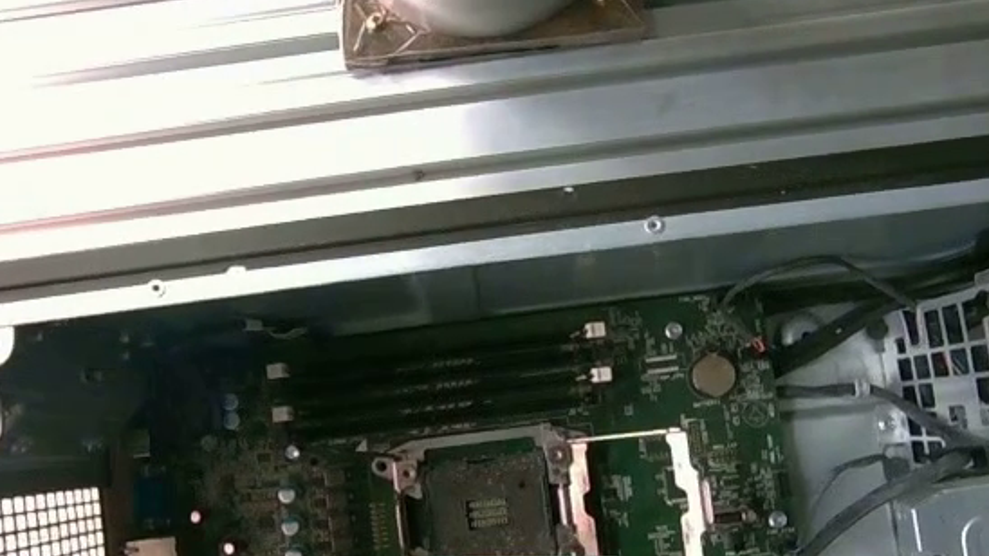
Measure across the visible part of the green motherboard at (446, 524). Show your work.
Actual span ~ 28.3 cm
Edges: (177, 542), (789, 503)
Apparent span = sqrt((789 - 177)**2 + (542 - 503)**2) = 613 px
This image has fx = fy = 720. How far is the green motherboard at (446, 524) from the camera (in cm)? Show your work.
Depth = focal length * actual span / apparent span = 720 * 28.3 / 613 = 33.2 cm
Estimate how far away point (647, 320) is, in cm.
34.3
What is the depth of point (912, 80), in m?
0.368
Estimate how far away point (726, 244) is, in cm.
25.5
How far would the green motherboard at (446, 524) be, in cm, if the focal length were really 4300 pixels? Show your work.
Depth = focal length * actual span / apparent span = 4300 * 28.3 / 613 = 198.5 cm
